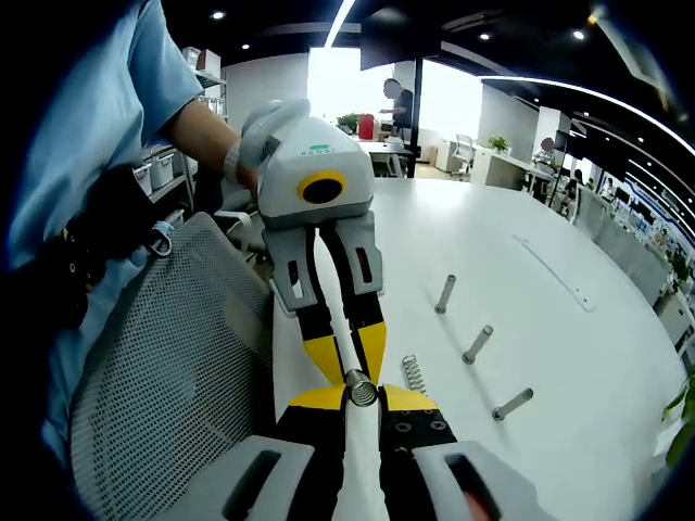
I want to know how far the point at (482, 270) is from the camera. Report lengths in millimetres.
383
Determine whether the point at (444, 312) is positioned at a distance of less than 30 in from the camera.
Yes
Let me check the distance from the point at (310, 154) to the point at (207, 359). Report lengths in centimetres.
21.3
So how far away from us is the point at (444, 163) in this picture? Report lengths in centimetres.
393.9
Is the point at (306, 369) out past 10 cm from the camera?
Yes
